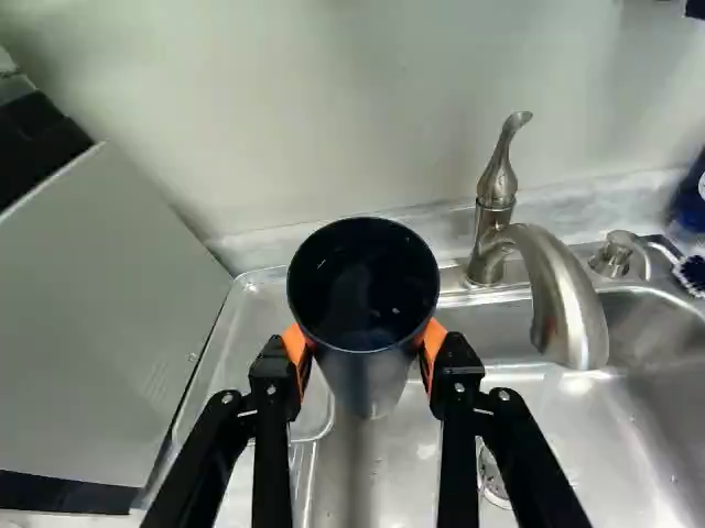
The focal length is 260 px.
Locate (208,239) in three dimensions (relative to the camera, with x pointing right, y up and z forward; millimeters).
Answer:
(-315, 73, 540)

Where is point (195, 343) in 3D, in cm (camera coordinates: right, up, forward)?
(-27.2, -11.3, 42.9)

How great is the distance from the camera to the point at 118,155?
1.105ft

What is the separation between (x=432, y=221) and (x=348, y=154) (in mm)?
183

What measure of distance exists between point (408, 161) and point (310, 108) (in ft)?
0.533

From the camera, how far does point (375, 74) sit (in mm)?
332

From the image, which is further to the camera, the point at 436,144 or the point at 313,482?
the point at 436,144

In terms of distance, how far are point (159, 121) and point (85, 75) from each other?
0.095m

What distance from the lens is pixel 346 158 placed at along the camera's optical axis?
41.6 cm

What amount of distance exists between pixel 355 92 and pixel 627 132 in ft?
1.316

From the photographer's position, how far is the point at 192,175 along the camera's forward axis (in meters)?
0.444

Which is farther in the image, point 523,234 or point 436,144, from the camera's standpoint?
point 436,144

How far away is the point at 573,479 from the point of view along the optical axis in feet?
1.379

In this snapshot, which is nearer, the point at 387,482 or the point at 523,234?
the point at 523,234

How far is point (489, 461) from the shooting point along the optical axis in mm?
463

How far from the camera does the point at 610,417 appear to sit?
0.458 meters

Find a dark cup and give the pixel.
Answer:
(361, 292)

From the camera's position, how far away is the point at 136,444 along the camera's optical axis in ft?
1.040
